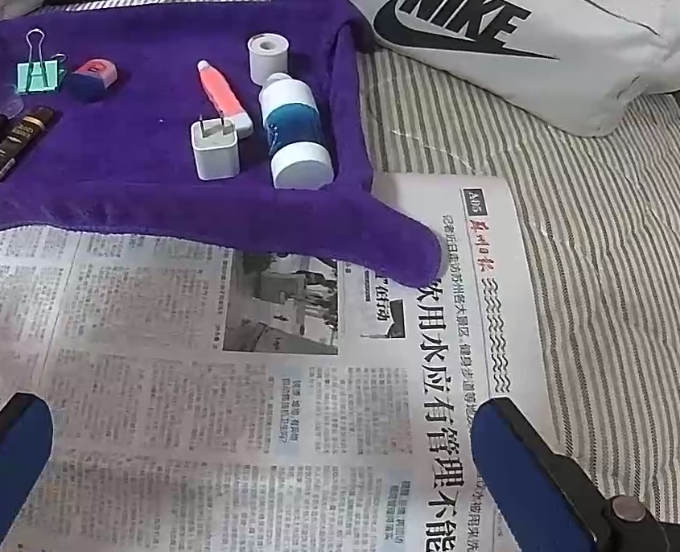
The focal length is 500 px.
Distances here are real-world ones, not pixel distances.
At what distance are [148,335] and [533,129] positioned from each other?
32.1 centimetres

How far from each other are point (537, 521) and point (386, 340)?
181mm

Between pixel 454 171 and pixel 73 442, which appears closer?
pixel 73 442

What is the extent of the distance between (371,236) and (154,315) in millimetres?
126

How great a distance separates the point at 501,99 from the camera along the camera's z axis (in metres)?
0.38

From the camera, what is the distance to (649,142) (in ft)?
1.25

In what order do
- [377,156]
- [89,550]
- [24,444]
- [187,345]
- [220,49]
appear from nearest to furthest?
[24,444]
[89,550]
[187,345]
[377,156]
[220,49]

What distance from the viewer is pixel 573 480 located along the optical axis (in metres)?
0.08

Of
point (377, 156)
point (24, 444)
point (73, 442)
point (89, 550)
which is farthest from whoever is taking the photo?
point (377, 156)

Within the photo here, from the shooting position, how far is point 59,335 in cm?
24.1

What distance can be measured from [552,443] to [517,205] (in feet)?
0.52

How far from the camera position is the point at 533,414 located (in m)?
0.24

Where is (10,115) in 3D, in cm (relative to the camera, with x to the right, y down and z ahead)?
(-26.0, -12.9, 31.5)

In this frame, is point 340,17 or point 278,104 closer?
point 278,104

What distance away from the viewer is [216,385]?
23.9cm

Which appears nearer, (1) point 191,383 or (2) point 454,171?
(1) point 191,383

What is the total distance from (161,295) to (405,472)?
16.1cm

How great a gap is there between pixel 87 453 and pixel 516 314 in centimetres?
24.0

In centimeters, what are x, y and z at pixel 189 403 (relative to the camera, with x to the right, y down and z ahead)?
(-7.3, 6.4, 23.2)

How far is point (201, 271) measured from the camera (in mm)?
272

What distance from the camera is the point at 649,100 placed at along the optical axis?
16.33 inches

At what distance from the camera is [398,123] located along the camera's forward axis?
0.35 metres

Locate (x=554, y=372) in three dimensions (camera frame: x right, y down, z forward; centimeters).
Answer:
(12.5, 5.5, 26.2)
